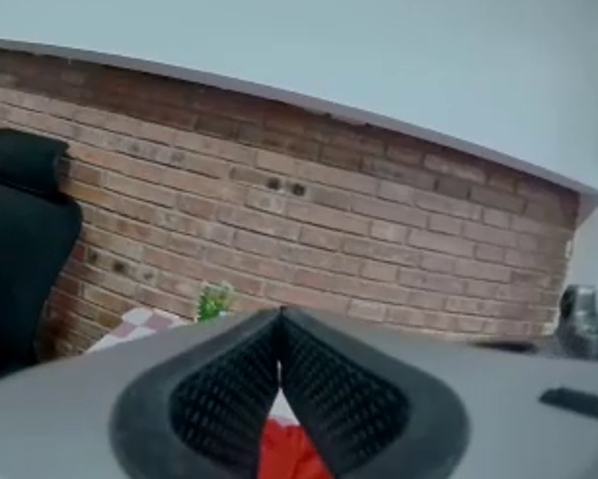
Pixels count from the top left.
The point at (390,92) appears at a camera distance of 67 centimetres.
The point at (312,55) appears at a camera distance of 63 centimetres.
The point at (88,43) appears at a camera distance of 57 centimetres.
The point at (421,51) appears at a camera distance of 66 centimetres.
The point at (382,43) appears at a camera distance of 65 centimetres.
